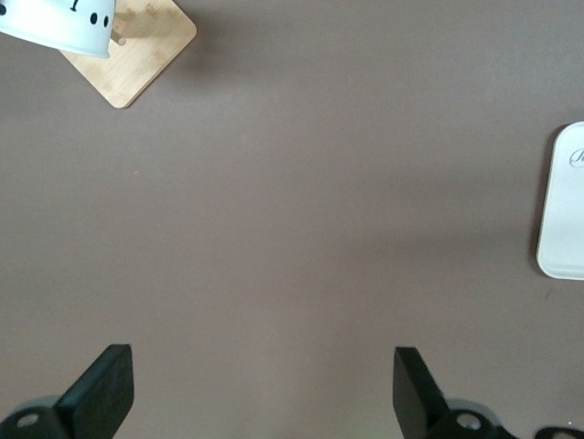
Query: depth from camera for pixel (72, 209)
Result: I'd say 65.0 cm.
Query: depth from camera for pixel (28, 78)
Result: I'd say 61.6 cm.
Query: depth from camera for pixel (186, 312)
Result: I'd say 67.3 cm.
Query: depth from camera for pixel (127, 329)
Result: I'd say 68.2 cm.
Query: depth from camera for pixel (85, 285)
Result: I'd say 67.1 cm.
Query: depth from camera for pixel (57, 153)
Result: I'd say 63.5 cm.
